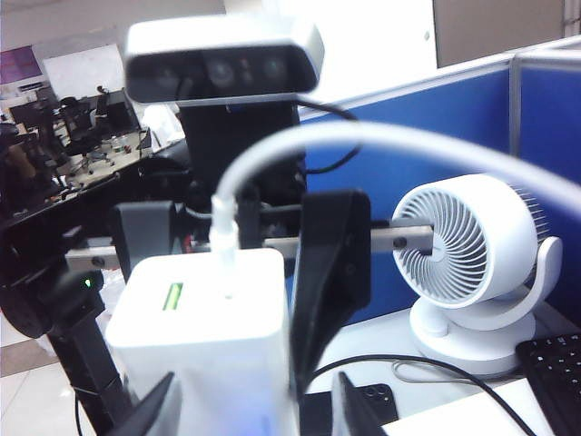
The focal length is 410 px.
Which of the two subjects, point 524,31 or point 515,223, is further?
point 524,31

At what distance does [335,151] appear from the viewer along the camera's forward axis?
27.66 inches

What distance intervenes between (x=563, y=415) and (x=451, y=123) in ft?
1.526

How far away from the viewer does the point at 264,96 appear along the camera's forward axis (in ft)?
0.533

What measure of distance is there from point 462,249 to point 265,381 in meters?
0.552

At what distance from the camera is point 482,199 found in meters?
0.582

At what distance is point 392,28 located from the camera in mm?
1962

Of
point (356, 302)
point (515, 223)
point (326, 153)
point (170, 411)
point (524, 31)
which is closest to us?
point (170, 411)

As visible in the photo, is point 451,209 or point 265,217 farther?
point 451,209

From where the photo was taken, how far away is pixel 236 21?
0.484 feet

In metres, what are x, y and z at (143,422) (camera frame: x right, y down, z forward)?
(-0.029, 0.039, 0.078)

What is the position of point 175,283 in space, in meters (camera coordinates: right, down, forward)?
(-0.034, 0.019, 0.115)

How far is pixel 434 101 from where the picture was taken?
70.5 centimetres

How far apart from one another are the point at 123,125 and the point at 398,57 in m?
4.247

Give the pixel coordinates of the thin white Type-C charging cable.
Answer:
(363, 135)

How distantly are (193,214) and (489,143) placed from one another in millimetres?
700

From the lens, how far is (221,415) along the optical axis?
117 mm

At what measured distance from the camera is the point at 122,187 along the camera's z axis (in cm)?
30.0
